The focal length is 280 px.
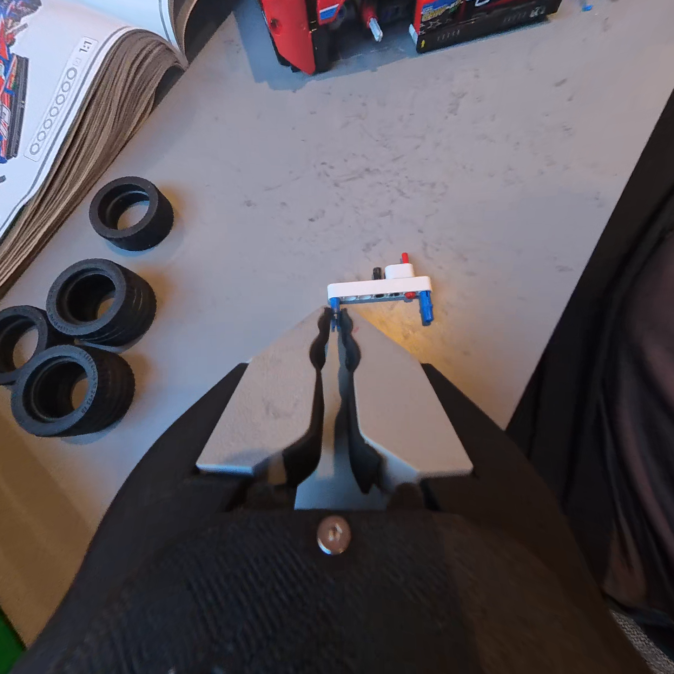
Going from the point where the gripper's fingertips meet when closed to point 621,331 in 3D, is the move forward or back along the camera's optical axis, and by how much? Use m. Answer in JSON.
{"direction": "forward", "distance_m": 0.056}

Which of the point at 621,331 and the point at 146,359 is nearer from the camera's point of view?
the point at 146,359

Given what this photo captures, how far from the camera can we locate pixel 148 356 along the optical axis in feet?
0.512

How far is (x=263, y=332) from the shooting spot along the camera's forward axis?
155mm

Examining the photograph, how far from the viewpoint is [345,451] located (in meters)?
0.138

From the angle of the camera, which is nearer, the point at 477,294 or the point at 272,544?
the point at 272,544

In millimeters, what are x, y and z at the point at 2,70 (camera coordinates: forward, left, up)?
(175, 207, 165)

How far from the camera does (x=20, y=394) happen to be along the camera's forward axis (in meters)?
0.131

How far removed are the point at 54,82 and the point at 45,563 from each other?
0.863 feet

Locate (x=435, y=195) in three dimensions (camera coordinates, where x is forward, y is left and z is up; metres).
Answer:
(0.169, -0.059, 0.085)

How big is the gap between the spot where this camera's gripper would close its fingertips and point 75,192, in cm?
18.5

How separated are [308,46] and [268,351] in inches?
8.05

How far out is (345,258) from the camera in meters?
0.163

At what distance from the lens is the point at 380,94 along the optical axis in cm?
19.0

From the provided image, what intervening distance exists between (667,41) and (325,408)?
1.053 feet

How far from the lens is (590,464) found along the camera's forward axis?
0.684 ft

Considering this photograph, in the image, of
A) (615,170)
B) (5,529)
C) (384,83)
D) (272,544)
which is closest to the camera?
(272,544)

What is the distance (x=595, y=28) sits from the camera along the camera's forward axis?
19.1cm

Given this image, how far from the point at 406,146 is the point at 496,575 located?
208 millimetres

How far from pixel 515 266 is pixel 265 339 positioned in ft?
0.467

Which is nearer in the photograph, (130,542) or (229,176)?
(130,542)

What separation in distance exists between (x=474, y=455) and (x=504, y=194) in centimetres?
16.3

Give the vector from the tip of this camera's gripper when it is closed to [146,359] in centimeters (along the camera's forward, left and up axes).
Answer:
(0.3, 10.5, -2.8)

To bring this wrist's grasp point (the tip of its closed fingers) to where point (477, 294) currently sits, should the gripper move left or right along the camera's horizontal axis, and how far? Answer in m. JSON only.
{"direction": "right", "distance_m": 0.077}

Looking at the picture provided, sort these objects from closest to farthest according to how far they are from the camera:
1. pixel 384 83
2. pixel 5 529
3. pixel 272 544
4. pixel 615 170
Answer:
pixel 272 544 < pixel 5 529 < pixel 615 170 < pixel 384 83

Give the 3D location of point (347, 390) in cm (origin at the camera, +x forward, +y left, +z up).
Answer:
(14.5, -0.5, -2.7)

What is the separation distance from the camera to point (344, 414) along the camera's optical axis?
0.468 ft
